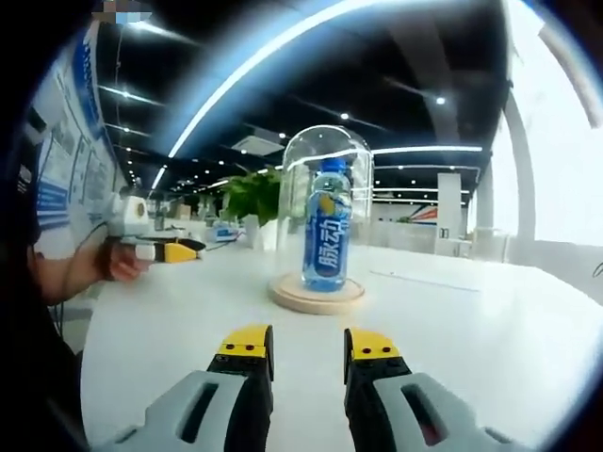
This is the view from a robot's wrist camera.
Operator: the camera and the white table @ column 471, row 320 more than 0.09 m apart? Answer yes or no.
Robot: yes
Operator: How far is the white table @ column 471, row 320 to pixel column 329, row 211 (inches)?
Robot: about 10.6 in
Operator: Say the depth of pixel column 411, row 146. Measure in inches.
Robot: about 134.1 in
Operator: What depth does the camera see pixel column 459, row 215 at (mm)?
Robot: about 4014 mm
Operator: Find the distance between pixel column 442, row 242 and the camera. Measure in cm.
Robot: about 284.7 cm
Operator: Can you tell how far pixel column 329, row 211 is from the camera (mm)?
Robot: about 284 mm
